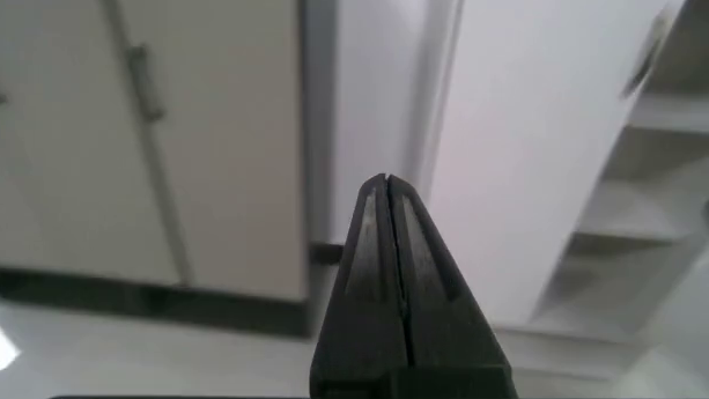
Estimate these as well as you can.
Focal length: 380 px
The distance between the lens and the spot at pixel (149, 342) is 81 centimetres.
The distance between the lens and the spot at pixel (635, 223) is 62 centimetres.
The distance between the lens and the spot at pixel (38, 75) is 51 centimetres.
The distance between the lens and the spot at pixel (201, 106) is 52 centimetres.
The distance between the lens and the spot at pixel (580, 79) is 45 centimetres.
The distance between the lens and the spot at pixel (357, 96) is 77 centimetres.
